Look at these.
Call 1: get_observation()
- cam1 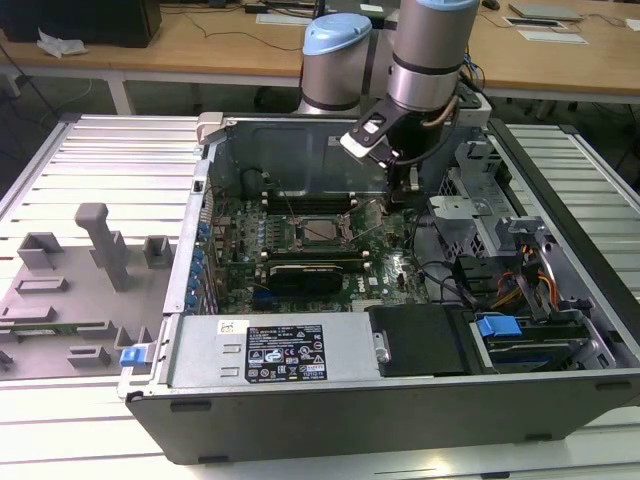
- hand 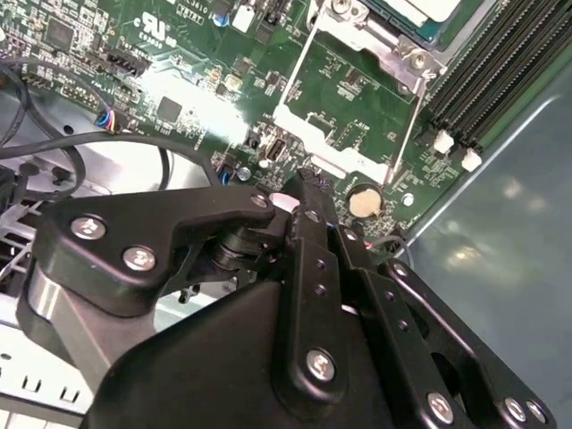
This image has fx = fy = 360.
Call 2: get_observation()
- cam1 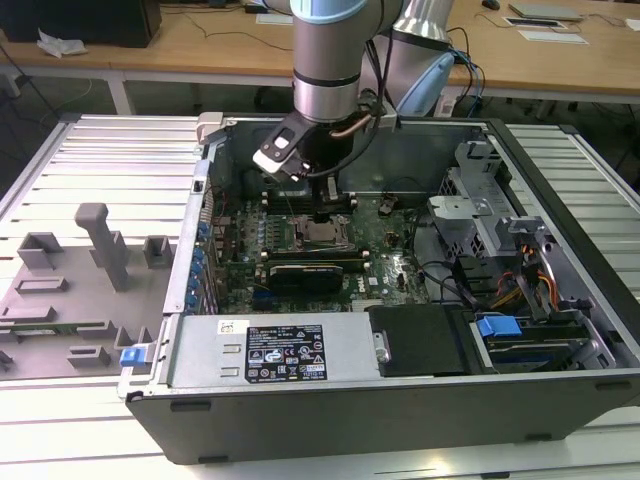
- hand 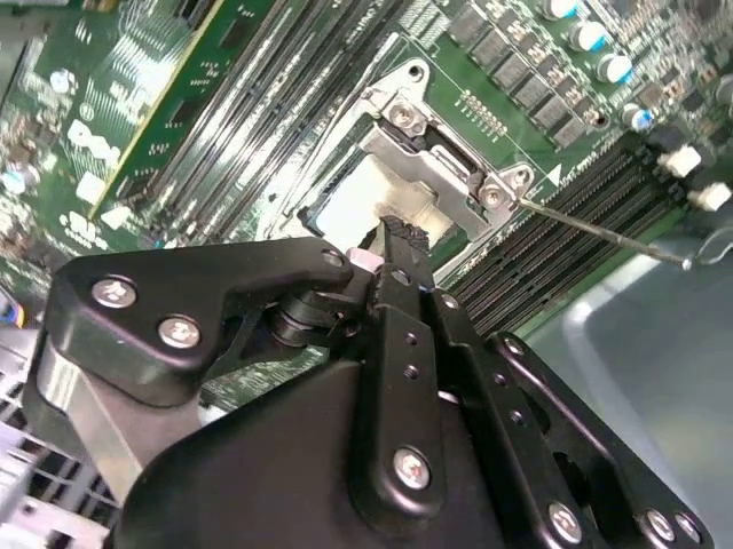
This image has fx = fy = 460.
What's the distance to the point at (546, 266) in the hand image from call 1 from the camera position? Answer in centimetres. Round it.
21
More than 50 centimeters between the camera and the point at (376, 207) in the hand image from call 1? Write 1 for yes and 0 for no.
0
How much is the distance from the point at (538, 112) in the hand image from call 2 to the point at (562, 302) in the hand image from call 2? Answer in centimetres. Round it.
9
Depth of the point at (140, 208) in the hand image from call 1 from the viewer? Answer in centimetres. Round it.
8
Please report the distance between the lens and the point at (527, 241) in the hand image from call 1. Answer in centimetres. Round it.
20
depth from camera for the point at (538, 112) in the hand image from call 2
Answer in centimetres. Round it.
16
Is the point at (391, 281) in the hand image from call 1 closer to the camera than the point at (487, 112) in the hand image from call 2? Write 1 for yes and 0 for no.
1
